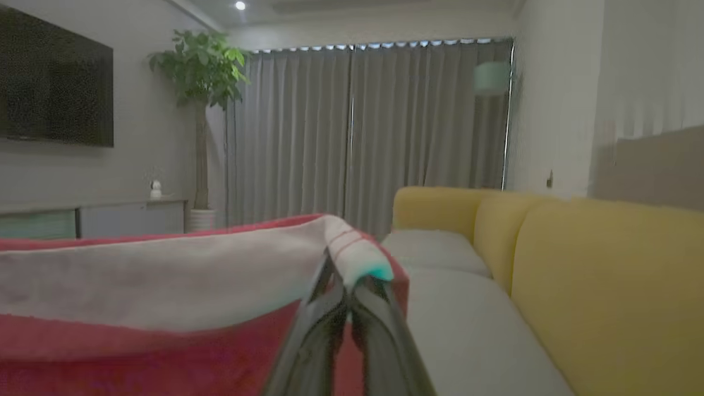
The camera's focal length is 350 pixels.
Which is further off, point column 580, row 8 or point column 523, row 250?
point column 580, row 8

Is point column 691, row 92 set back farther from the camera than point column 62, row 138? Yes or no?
No.

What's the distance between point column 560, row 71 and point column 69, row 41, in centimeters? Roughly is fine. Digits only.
293

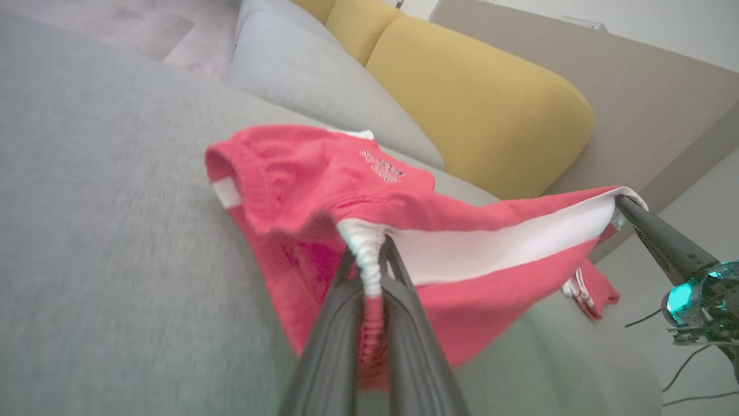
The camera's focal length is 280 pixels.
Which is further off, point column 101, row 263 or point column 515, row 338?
point column 515, row 338

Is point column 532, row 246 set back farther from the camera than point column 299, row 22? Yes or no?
No.

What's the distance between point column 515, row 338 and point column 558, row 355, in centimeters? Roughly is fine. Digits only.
7

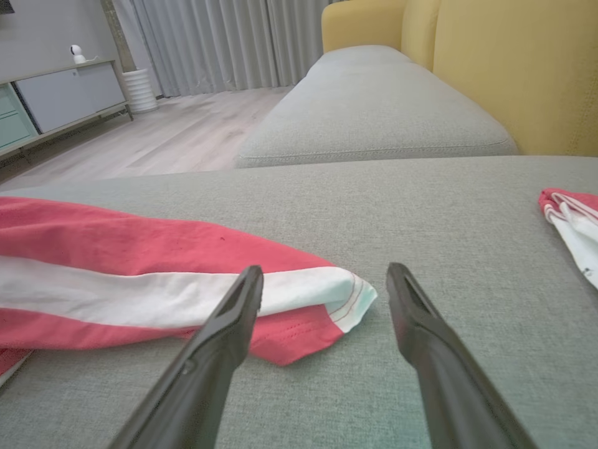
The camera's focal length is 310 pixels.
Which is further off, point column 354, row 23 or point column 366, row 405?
point column 354, row 23

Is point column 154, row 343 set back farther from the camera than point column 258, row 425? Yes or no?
Yes.

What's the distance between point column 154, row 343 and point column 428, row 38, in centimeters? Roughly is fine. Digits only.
166

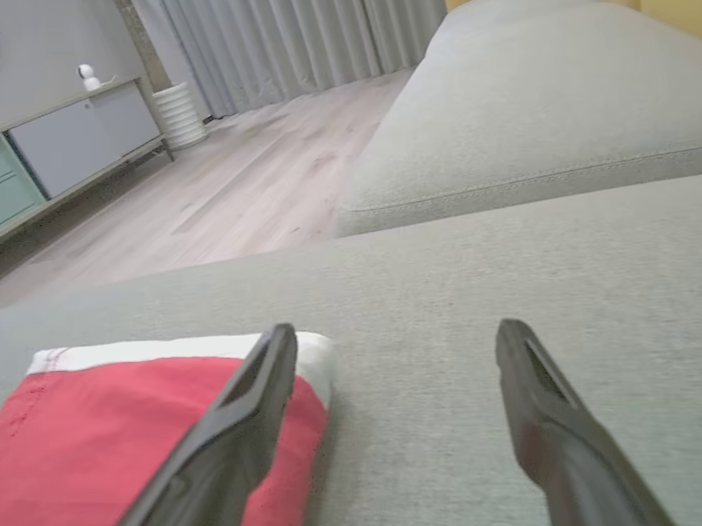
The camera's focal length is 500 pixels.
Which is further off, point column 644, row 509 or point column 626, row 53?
point column 626, row 53

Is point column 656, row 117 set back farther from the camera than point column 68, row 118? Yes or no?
No.

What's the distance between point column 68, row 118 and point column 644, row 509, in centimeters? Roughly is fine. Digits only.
282

